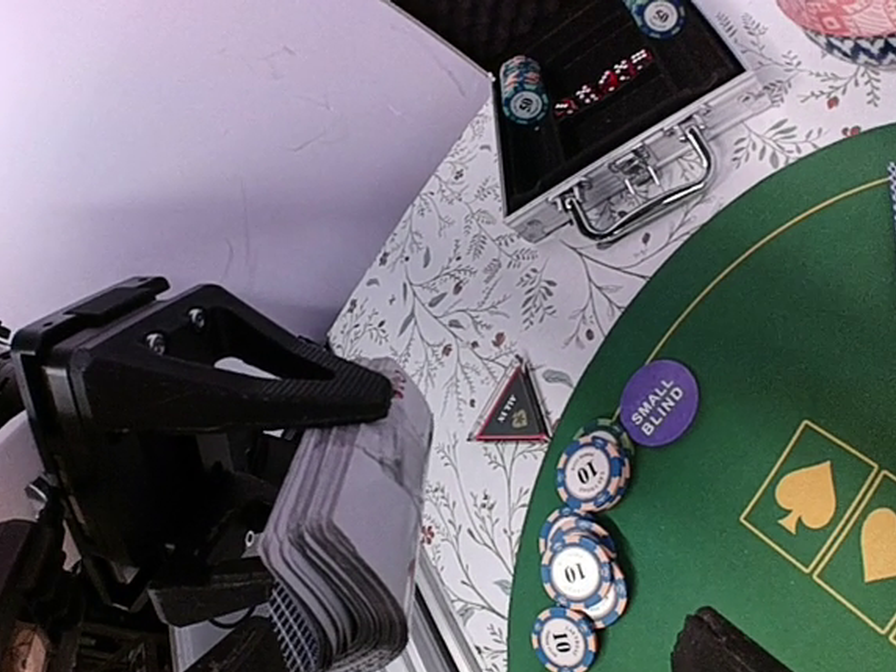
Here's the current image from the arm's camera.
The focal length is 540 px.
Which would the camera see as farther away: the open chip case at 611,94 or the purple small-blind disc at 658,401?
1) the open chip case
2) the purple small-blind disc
1) the open chip case
